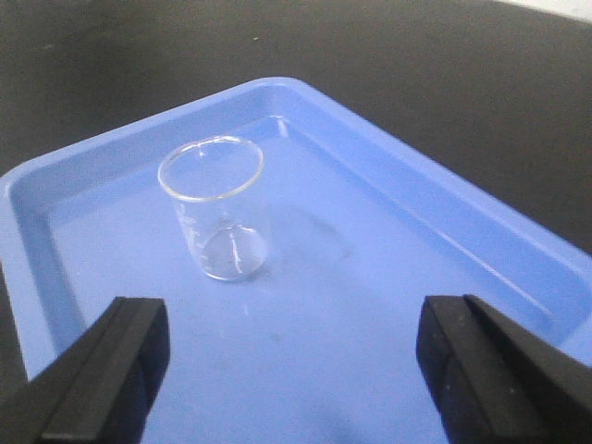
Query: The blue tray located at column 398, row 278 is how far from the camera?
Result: 284 mm
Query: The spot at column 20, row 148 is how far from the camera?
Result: 415 mm
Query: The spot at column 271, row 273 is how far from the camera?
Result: 294 mm
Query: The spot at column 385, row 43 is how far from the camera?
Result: 558 mm
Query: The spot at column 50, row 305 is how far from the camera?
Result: 263 mm
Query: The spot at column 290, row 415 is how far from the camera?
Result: 226 mm
